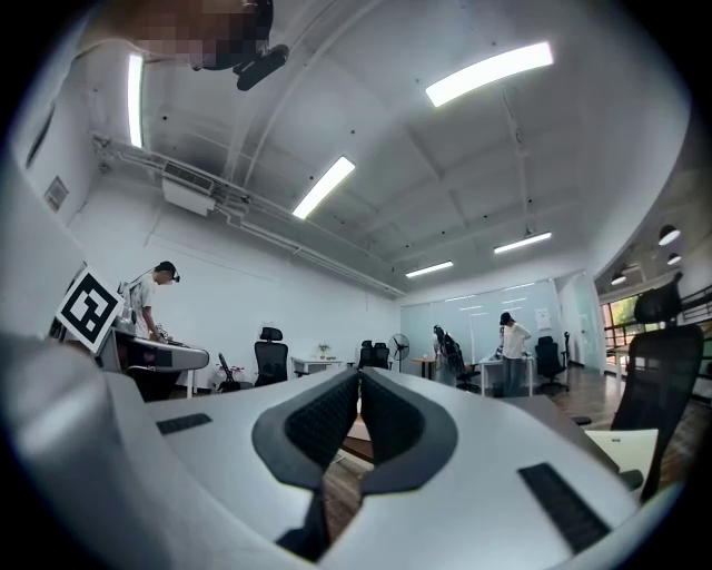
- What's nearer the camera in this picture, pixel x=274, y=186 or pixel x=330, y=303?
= pixel x=274, y=186
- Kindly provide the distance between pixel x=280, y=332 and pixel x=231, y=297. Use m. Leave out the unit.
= 1.20
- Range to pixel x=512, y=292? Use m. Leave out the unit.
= 3.21
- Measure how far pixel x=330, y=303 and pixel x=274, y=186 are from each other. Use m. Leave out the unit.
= 2.75
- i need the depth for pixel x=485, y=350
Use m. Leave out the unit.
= 3.33
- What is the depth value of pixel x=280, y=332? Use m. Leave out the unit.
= 2.21
